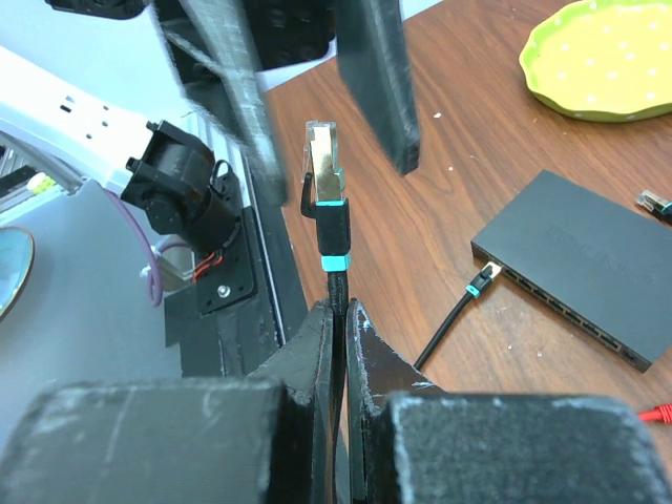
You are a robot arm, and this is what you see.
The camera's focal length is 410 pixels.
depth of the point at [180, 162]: 38.9 centimetres
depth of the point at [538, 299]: 34.4 centimetres
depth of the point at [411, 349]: 36.0 centimetres
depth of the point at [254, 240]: 48.4 centimetres
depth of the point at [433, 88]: 51.9 centimetres
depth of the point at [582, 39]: 46.1 centimetres
